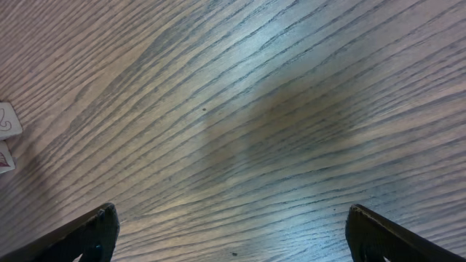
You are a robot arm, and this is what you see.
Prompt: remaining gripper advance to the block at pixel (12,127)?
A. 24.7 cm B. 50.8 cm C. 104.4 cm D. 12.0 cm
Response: D.

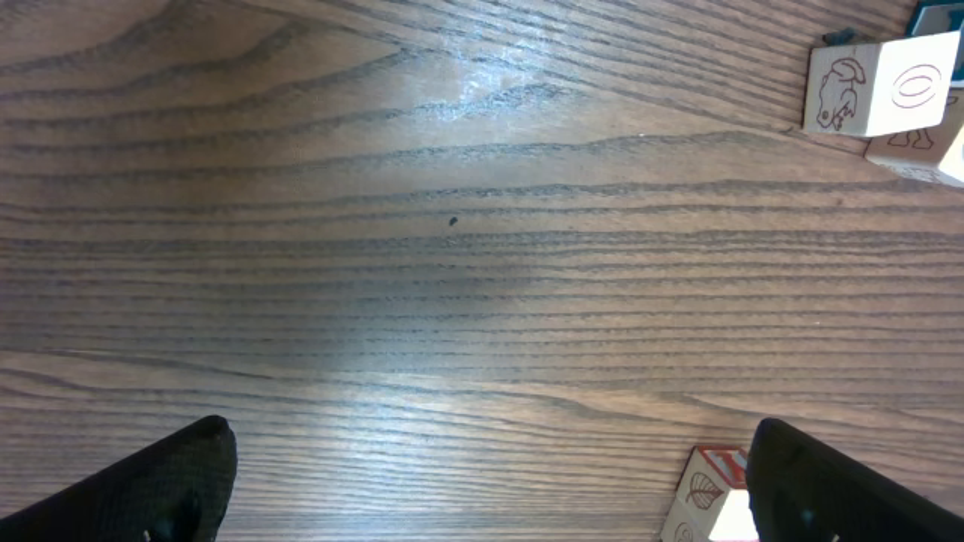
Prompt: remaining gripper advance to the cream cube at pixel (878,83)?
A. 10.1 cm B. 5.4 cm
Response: A.

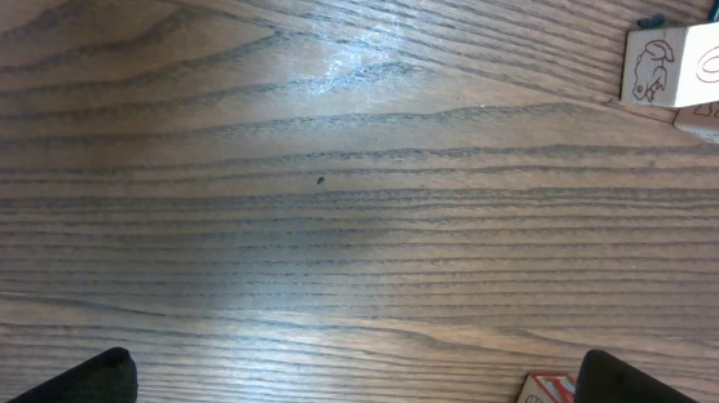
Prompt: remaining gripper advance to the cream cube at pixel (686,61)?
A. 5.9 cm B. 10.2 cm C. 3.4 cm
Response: B.

